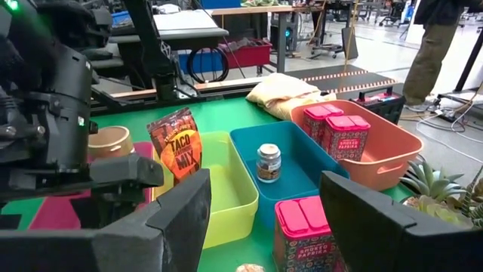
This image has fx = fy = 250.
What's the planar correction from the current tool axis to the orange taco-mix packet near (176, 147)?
Left 11.1 cm / down 8.4 cm
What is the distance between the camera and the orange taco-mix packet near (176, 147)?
Approximately 35.7 cm
